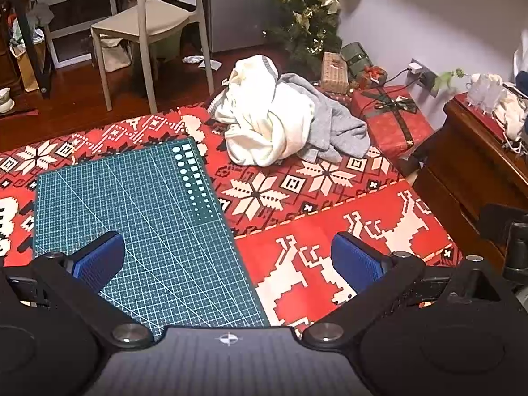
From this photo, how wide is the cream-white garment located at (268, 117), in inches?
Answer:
6.3 inches
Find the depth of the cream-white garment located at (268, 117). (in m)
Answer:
0.516 metres
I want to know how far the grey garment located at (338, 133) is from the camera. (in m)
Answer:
0.593 metres
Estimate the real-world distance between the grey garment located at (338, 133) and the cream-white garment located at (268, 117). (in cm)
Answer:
16.1 centimetres
